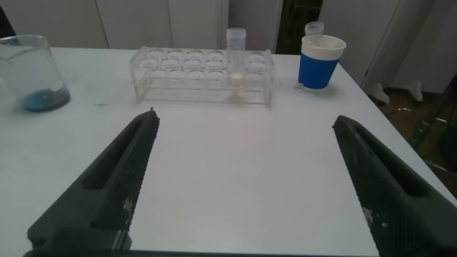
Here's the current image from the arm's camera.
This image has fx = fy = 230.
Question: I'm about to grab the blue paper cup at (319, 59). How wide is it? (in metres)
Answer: Maybe 0.061 metres.

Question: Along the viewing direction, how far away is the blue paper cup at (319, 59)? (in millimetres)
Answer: Somewhere near 407 millimetres.

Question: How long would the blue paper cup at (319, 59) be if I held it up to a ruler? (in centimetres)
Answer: Around 10.1 centimetres, longest side.

